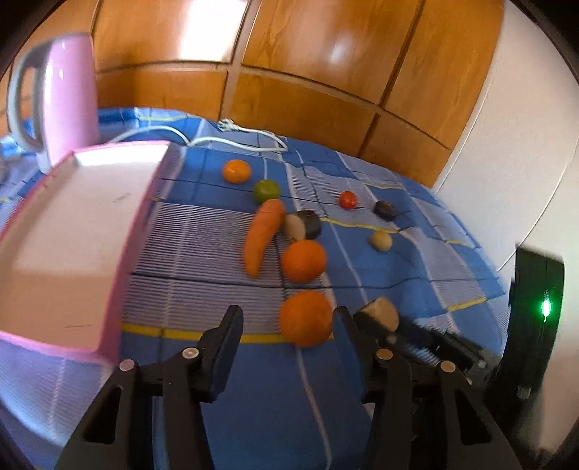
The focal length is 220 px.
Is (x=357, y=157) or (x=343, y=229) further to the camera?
(x=357, y=157)

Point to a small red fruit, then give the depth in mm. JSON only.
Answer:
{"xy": [348, 200], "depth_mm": 321}

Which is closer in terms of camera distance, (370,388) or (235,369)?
(370,388)

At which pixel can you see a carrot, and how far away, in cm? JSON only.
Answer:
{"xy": [262, 235], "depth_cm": 20.1}

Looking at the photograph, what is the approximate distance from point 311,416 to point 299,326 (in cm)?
6.3

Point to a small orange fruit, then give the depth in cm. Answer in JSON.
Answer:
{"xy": [236, 171], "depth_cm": 27.7}

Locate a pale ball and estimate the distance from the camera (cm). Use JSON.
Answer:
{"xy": [380, 240], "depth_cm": 26.7}

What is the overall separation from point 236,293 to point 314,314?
0.212 feet

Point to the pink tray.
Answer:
[54,344]

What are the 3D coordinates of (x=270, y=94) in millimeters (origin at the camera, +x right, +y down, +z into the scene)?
(-38, -362, 417)

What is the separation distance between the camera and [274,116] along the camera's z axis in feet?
1.51

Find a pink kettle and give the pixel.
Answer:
(69, 98)

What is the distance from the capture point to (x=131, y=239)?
0.14 metres

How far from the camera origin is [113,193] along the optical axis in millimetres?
200

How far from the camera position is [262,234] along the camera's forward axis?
20.1 centimetres

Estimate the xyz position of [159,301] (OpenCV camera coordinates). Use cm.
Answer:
(-9.4, 3.7, 14.1)

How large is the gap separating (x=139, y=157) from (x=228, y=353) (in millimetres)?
313

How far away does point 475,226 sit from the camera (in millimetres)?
527

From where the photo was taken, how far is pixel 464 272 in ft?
1.04

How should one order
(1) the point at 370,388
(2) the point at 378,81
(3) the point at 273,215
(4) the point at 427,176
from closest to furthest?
1. (1) the point at 370,388
2. (3) the point at 273,215
3. (2) the point at 378,81
4. (4) the point at 427,176

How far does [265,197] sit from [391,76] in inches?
20.58

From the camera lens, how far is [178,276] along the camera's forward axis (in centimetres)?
16.2

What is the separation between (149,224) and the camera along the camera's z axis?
0.624ft
